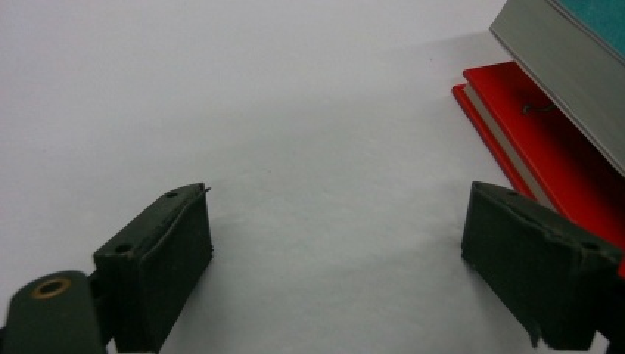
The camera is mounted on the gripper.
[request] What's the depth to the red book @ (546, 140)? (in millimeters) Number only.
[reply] 107
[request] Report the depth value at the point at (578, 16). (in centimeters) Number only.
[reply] 8.6
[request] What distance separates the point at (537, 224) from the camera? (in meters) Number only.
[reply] 0.064
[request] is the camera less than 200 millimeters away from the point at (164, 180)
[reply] Yep
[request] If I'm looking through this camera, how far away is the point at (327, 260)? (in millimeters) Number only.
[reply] 99
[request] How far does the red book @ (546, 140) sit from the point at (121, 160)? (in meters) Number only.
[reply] 0.149
